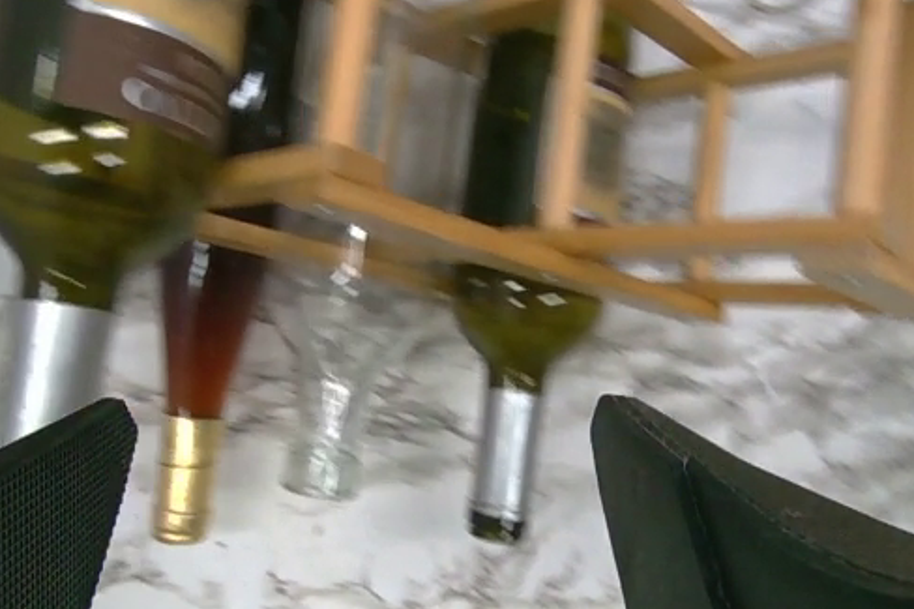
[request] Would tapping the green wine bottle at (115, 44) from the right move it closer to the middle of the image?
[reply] No
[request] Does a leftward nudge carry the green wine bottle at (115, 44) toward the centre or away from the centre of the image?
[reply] Away from the centre
